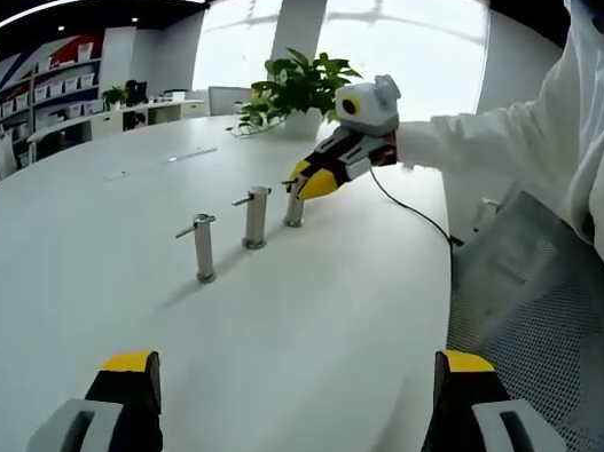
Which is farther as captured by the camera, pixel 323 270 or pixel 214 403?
pixel 323 270

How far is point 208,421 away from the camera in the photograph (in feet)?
0.34

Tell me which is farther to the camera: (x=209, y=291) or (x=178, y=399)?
(x=209, y=291)

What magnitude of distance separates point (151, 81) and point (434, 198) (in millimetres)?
5963

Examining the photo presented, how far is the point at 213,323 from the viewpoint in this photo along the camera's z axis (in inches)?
6.68

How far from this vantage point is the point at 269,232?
29.3 centimetres

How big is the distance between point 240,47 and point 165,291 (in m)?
3.82

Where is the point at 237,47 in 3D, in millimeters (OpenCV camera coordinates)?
(-898, -2681, 2780)

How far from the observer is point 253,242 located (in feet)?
0.85

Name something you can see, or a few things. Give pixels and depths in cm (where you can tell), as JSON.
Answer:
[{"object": "cable", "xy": [415, 211]}, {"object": "potted plant", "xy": [300, 82], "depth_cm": 77.4}]

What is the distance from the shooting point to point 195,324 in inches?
6.47

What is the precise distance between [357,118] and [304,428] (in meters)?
0.32

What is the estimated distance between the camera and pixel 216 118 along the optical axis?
1.14m

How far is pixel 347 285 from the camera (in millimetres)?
237

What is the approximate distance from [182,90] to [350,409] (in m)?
4.21

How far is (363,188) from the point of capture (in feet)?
1.67

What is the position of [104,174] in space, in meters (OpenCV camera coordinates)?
(-0.412, -0.122, 0.379)

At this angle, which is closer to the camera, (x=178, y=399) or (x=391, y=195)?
(x=178, y=399)
